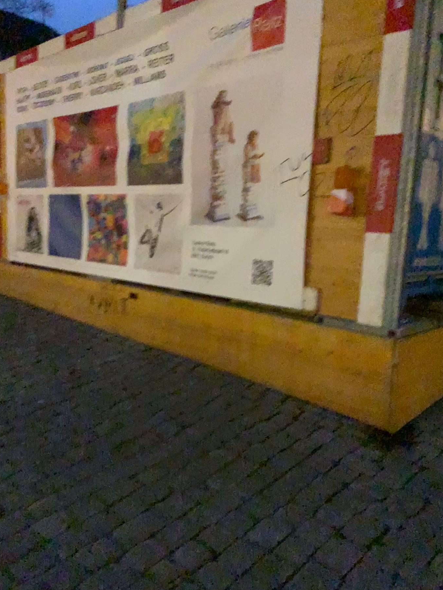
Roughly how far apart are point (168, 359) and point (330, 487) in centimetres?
177

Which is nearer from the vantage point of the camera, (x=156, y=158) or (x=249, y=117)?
(x=249, y=117)

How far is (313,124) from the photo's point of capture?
298cm

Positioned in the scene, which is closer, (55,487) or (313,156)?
(55,487)

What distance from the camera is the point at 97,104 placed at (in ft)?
14.6

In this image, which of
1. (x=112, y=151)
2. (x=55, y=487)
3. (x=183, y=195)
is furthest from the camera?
(x=112, y=151)

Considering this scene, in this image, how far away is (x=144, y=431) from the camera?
8.91ft

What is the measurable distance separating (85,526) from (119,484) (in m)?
0.29

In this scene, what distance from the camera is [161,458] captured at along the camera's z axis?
97.0 inches

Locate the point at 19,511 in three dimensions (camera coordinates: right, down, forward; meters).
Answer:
(-0.78, 0.84, 2.04)

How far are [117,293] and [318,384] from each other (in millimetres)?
2030

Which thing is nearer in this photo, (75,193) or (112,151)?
(112,151)

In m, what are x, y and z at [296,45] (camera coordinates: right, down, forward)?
(0.44, -1.45, 3.01)

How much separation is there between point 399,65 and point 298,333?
153 centimetres

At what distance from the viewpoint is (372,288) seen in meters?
2.80

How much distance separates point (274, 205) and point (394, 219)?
2.62 feet

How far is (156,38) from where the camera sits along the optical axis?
386 cm

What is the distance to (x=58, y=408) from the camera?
294 cm

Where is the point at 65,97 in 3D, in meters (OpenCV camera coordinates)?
(-1.45, -1.84, 4.83)

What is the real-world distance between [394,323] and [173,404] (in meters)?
1.32

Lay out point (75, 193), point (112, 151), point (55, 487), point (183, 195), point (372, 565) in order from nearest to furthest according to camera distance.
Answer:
point (372, 565) → point (55, 487) → point (183, 195) → point (112, 151) → point (75, 193)

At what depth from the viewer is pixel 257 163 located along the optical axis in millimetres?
3277

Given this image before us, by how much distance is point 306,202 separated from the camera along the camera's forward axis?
307 centimetres
